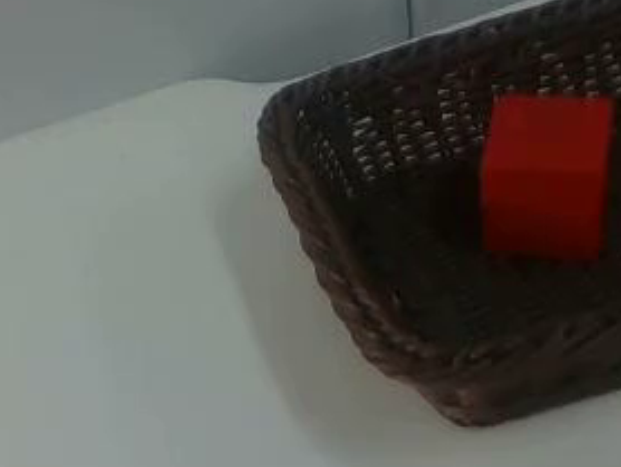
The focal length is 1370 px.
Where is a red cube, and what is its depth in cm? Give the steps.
Position in the image: (546, 173)
Edges: (539, 255), (550, 97)
Apparent size = √((550 - 539)² + (255 - 97)²) = 158 px
True size ≈ 6.7 cm
Depth = focal length × true size / apparent size = 1370 × 6.7 / 158 = 58.1 cm
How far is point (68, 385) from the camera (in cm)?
60.8
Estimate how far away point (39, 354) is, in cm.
62.3
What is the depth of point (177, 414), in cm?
58.6
